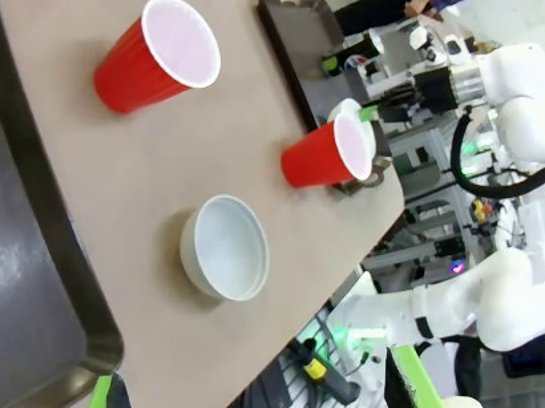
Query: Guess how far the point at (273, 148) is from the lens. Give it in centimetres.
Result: 76.0 centimetres
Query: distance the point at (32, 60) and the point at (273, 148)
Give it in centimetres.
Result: 42.2 centimetres
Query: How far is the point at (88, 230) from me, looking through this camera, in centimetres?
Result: 42.7 centimetres
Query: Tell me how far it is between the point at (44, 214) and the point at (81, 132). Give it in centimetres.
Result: 11.4 centimetres
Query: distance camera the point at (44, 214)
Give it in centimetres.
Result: 37.7 centimetres
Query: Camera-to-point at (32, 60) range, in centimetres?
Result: 41.1 centimetres
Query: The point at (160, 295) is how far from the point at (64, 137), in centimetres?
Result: 19.1 centimetres
